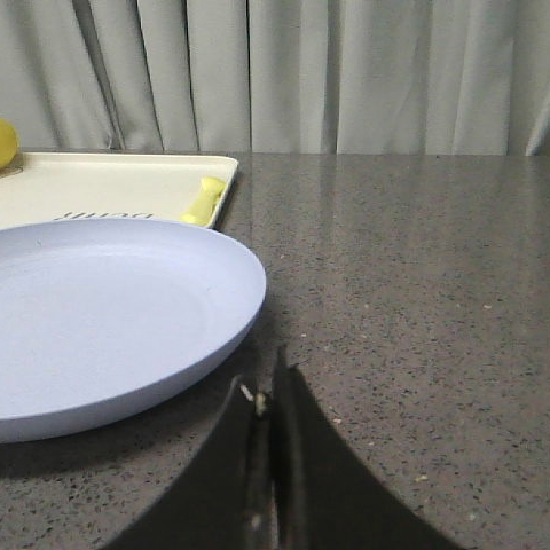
Q: How much distance separates the camera from the plate located at (49, 329) in inches? Answer in a sentence.
A: I'd say 12.8 in.
Q: How far is the plate located at (49, 329) displaced sideways from the gripper fingers in inches? Tell me briefly.
A: Maybe 4.9 in left.
